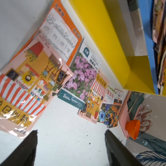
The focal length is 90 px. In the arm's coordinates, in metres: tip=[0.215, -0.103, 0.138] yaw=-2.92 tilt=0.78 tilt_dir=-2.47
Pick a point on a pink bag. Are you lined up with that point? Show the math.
Pink bag: pixel (14, 92)
Where the gripper would land if it went straight down: (29, 100)
Gap right in the picture ≈ -0.024 m
Gap up in the picture ≈ 0.021 m
Picture right, in the arm's axes = (cos(yaw), sin(yaw)) = (cos(-2.92), sin(-2.92)) = (-0.976, -0.220)
Picture up, in the arm's axes = (-sin(yaw), cos(yaw)) = (0.220, -0.976)
Move = gap right × picture right + gap up × picture up = -0.024 × (-0.976, -0.220) + 0.021 × (0.220, -0.976) = (0.028, -0.015) m
Target = tip + move = (0.215, -0.103) + (0.028, -0.015) = (0.243, -0.118) m
Length of the move = √(0.028² + (-0.015)²) = 0.032 m
Lined up (within 0.02 m)? 0.032 ≥ 0.02, so no
